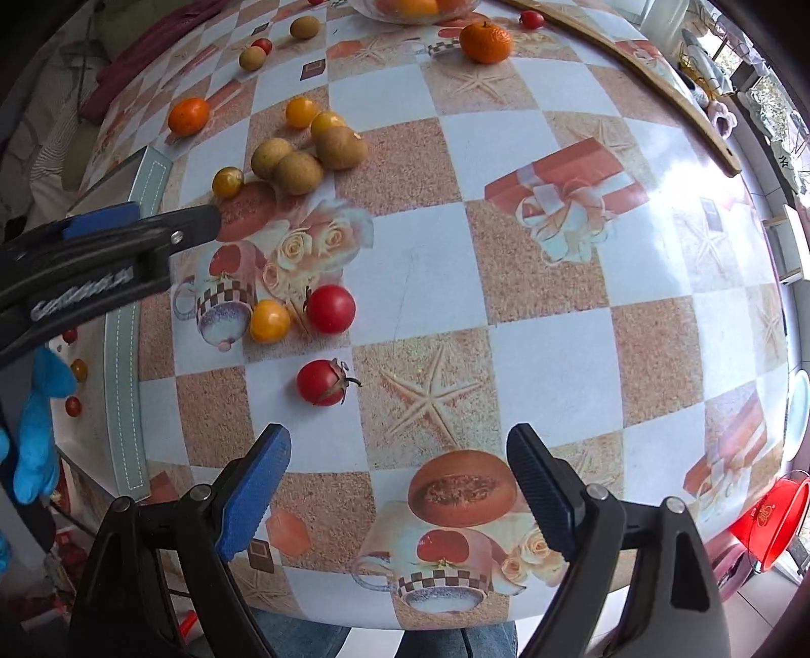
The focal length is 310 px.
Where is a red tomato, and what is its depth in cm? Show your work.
Position in the image: (330, 307)
Edge pixels: (330, 284), (330, 333)
Apparent size = 333 - 284 = 49 px
True size ~ 2.2 cm
Distance from the camera = focal length * true size / apparent size = 310 * 2.2 / 49 = 13.9 cm
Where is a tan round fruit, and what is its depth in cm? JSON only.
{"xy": [338, 147], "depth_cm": 13.4}
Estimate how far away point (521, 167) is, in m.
0.14
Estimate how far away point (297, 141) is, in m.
0.16
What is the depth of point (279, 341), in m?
0.15
